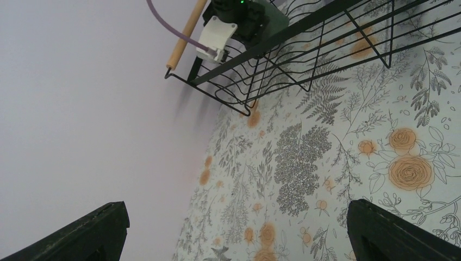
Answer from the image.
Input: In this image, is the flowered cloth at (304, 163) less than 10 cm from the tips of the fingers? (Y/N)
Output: N.
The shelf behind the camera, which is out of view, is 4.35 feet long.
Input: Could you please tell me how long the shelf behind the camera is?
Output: 4.35 feet
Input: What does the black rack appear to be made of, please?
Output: Metal wire, probably coated
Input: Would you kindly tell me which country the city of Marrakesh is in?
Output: Marrakesh is in Morocco.
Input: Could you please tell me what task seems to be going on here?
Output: Possibly reaching toward a wire rack
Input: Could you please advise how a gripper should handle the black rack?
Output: Grasp it gently by a sturdy outer bar and keep it level so that nothing on it falls out.
